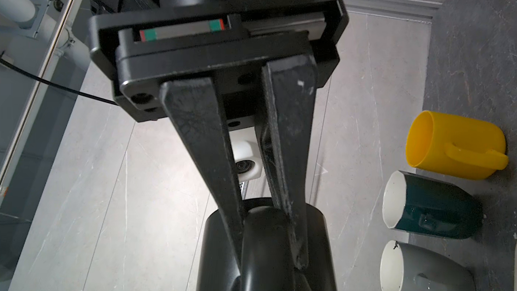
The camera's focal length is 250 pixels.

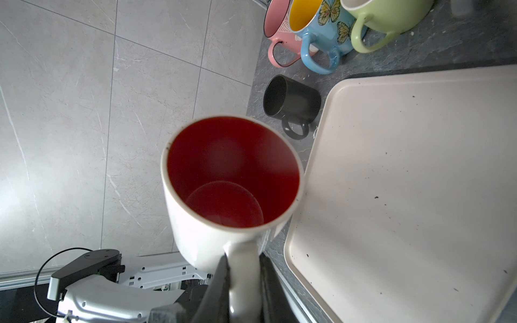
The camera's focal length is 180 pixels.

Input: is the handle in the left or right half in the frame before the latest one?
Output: right
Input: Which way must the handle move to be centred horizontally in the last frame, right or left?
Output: left
